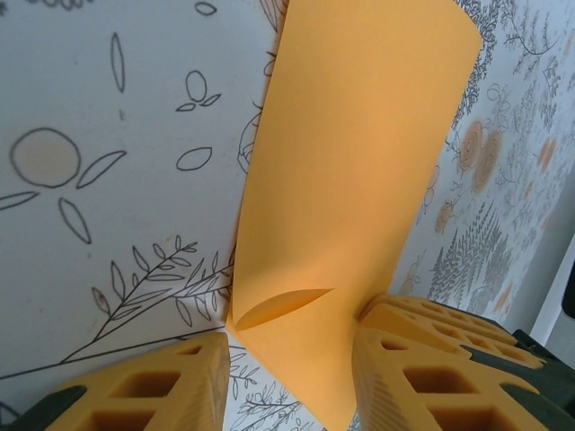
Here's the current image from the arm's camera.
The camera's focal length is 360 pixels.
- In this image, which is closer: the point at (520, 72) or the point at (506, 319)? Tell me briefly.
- The point at (520, 72) is closer to the camera.
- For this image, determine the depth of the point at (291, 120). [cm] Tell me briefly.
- The point at (291, 120) sits about 8.7 cm away.
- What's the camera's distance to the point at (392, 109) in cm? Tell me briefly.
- Looks like 11.6 cm.
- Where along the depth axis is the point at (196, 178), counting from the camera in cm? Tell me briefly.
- It's 7.4 cm away.
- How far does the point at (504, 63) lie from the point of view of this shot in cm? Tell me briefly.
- Its depth is about 18.2 cm.
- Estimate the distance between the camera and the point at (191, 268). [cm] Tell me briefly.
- About 8.1 cm from the camera.
